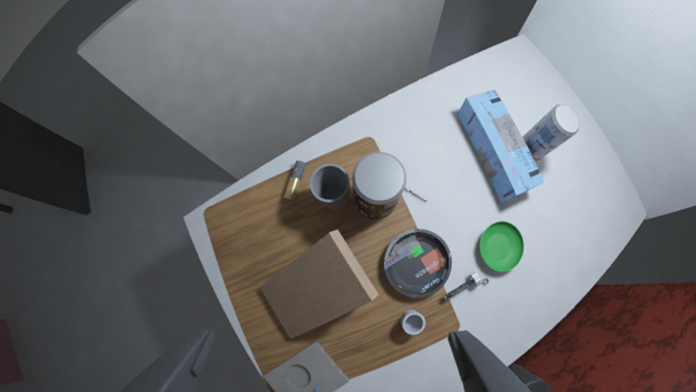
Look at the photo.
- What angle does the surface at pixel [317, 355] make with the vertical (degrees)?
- 89 deg
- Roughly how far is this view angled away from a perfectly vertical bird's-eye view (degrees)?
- 14 deg
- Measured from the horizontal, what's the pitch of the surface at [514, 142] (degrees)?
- 0 deg
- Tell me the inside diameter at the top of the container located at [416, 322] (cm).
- 2.7 cm
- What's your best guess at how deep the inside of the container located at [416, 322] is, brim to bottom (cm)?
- 2.6 cm
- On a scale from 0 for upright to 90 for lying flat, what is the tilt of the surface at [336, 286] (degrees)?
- 55 deg
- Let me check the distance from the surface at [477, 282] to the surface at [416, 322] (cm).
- 11.0 cm
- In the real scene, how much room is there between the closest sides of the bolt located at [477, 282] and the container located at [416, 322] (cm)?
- 4.4 cm
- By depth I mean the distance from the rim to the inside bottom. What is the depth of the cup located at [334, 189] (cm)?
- 7.6 cm
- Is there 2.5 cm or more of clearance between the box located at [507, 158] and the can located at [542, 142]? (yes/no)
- no
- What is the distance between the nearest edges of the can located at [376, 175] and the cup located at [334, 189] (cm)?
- 0.5 cm
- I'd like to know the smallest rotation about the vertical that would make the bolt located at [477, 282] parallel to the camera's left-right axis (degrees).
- 27 deg
